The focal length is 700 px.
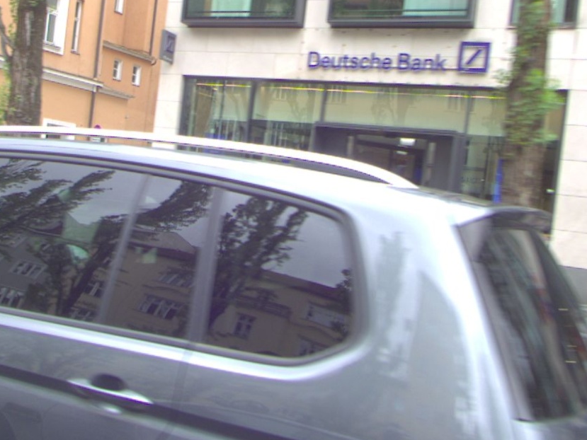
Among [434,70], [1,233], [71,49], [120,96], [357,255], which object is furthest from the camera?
[120,96]

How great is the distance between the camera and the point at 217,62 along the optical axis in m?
17.0

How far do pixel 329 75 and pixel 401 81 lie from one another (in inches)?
63.8

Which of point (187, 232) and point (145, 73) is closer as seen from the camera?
point (187, 232)

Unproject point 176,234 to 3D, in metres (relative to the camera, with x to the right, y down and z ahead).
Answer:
(-0.32, 0.04, 1.85)

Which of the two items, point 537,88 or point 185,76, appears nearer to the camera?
point 537,88

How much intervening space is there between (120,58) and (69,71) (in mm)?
6945

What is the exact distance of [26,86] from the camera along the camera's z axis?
12291mm

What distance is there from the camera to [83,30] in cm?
2768

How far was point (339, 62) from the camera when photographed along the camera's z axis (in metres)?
15.9

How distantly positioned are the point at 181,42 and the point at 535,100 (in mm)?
10701

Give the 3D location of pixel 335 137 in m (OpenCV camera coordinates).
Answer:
(0.90, -1.82, 16.22)

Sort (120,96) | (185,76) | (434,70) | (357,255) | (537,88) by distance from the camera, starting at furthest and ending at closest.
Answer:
(120,96) > (185,76) > (434,70) > (537,88) > (357,255)

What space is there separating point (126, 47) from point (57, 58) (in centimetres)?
749

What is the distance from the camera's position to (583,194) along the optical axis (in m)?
14.2

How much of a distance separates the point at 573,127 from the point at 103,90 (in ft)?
66.4

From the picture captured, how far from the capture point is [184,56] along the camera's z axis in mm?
17306

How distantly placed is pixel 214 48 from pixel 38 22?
5442mm

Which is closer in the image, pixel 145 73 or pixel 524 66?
pixel 524 66

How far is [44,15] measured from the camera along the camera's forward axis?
12421mm

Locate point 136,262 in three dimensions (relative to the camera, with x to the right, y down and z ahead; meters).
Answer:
(-0.69, 0.18, 3.00)

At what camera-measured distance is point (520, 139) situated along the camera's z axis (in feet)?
29.0

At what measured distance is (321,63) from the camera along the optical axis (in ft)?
52.4
